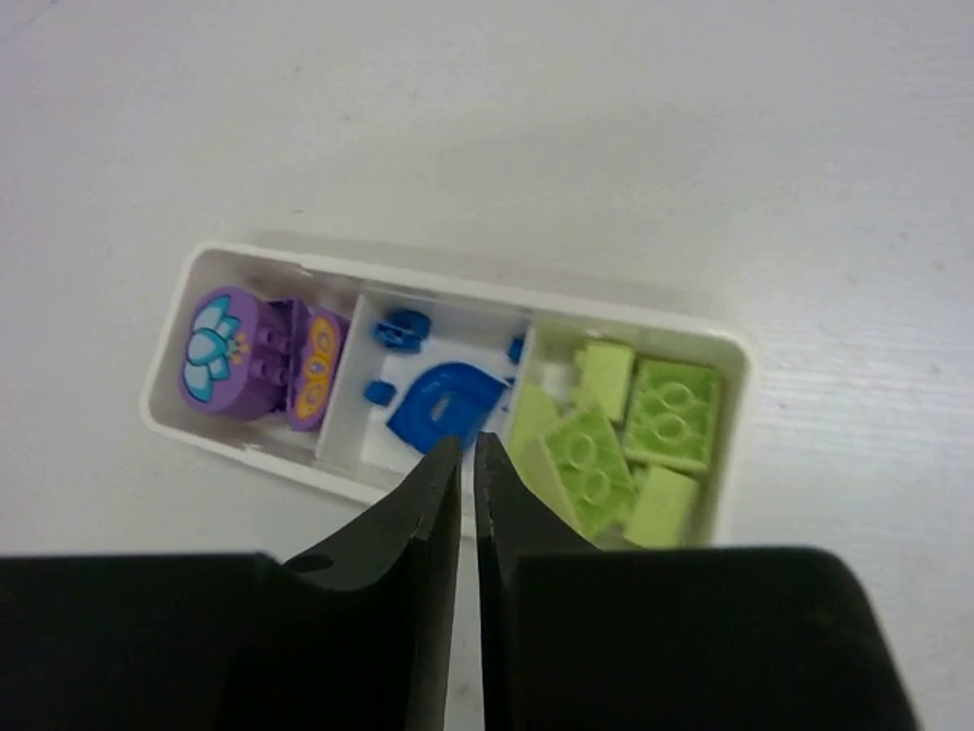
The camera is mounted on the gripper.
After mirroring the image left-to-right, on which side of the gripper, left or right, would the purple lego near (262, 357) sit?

right

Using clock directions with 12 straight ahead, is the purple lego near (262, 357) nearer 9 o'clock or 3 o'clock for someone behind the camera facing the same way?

9 o'clock

